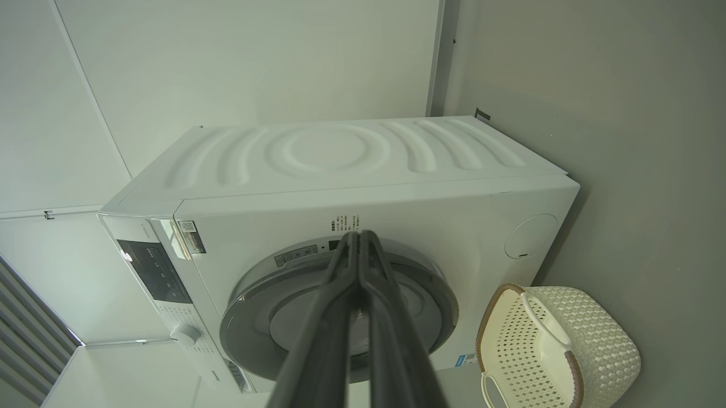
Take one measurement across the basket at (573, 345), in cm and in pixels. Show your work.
Physical span ≈ 30.1 cm
Edges: (476, 345), (636, 345)
Span in pixels = 636 − 476 = 160 px
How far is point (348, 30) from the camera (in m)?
0.858
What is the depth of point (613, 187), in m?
0.445
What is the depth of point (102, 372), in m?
1.209
